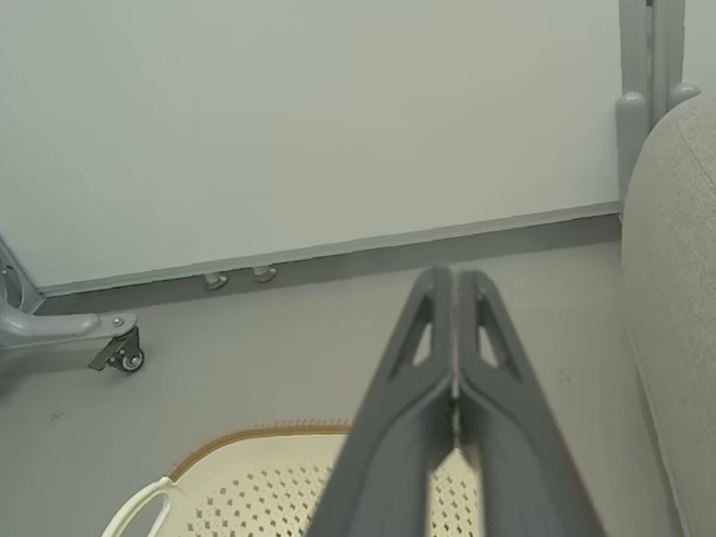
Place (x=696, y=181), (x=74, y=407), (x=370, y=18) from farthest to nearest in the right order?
(x=74, y=407) → (x=370, y=18) → (x=696, y=181)

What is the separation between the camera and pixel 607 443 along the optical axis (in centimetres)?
61.2

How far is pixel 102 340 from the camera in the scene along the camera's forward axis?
966 millimetres

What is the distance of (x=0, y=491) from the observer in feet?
2.709

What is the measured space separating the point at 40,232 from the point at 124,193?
165mm

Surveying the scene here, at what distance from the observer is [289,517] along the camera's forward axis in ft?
1.983

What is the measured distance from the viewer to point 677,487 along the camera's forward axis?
0.408 metres

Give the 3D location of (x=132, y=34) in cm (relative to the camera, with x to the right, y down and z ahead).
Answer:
(-28.1, -29.3, 78.8)

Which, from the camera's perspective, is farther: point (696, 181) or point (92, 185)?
point (92, 185)

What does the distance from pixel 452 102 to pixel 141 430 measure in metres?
0.583

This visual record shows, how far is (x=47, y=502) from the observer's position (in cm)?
78.5

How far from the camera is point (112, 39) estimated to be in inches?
31.35

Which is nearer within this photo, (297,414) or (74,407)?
(297,414)

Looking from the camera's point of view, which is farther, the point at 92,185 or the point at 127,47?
the point at 92,185

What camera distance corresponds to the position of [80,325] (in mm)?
927

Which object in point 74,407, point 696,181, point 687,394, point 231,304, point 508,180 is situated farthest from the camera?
point 231,304

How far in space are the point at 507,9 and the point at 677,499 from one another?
55.4 centimetres

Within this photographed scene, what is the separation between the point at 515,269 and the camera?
2.901ft

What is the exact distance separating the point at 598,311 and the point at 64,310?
863mm

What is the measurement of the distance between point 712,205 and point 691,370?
0.108m

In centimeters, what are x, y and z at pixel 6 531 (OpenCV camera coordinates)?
(-40.4, 30.5, 76.7)

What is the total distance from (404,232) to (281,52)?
0.305 meters

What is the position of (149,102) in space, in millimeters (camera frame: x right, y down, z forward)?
(-273, -220, 839)
